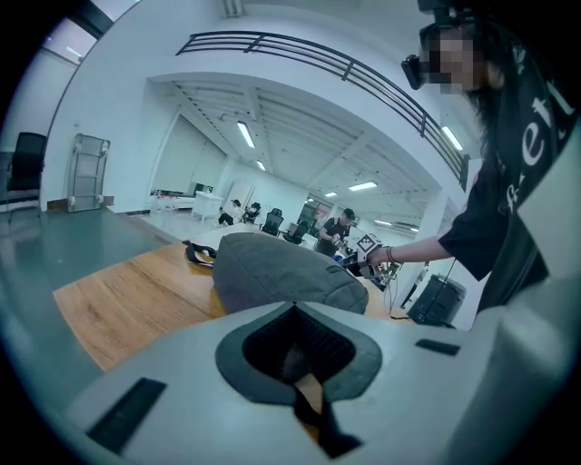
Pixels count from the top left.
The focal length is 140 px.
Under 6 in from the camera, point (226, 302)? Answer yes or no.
no
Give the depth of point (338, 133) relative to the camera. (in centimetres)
211.4 cm
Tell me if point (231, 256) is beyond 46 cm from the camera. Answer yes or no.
no
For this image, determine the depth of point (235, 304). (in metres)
0.196 m
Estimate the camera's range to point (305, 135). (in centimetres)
261.0 cm
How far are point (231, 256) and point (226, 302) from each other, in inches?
3.4 in
